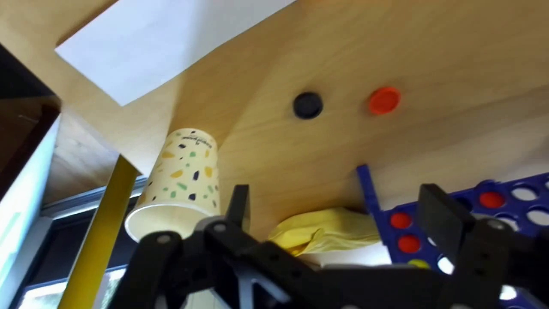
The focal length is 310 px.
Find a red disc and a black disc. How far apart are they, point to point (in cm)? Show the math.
Red disc: pixel (384, 100), depth ≈ 32.7 cm
Black disc: pixel (308, 105), depth ≈ 32.5 cm
Gap across the image ≈ 7.9 cm
Depth gap = 32.7 - 32.5 = 0.2 cm
Straight-line distance = √(gap across the image² + depth gap²) = √(7.9² + 0.2²) = 7.9 cm
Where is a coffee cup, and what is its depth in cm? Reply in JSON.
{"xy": [185, 176], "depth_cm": 29.6}
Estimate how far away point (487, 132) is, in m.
0.379
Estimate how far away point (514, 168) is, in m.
0.433
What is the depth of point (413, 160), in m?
0.412
